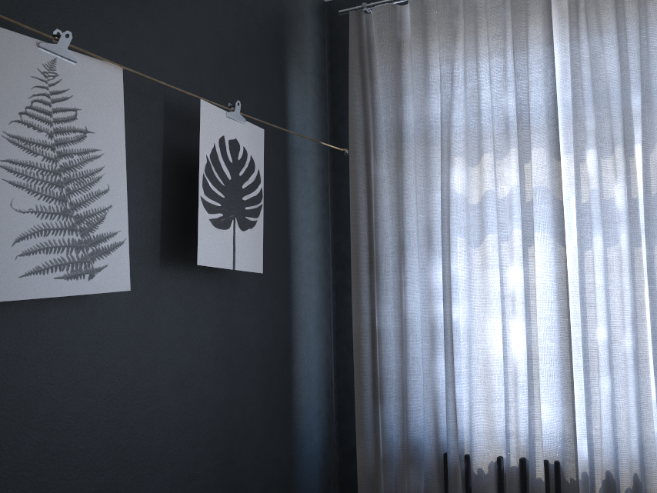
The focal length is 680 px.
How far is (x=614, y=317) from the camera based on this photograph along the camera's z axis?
2583mm

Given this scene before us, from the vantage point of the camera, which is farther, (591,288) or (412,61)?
(412,61)

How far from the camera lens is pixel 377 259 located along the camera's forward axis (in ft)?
10.3

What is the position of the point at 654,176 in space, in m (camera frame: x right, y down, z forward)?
(1.24, -0.27, 2.56)

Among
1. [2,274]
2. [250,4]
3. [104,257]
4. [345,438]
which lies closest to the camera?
[2,274]

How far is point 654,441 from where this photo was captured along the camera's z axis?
2487mm

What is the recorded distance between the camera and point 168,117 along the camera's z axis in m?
2.35

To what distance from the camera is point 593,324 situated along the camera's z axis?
2.61 metres

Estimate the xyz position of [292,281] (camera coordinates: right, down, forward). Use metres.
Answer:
(-0.16, 0.15, 3.04)

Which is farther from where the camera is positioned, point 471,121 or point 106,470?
point 471,121

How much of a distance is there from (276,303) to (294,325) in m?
0.18

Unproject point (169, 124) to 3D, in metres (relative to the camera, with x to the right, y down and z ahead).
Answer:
(-0.54, -0.42, 2.36)

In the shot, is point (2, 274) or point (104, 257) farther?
point (104, 257)

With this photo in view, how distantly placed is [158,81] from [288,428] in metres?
1.55

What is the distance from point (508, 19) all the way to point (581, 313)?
4.26 ft

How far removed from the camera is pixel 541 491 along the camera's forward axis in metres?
2.67

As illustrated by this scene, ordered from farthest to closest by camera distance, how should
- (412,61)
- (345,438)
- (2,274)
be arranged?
(345,438) > (412,61) > (2,274)

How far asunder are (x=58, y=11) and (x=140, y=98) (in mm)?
364

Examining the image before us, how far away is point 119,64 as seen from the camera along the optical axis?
200cm

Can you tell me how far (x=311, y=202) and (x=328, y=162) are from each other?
0.98 feet

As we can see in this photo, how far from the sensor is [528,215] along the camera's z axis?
9.10ft

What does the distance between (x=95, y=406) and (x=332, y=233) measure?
1.66 m

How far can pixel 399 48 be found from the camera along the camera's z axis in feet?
10.3
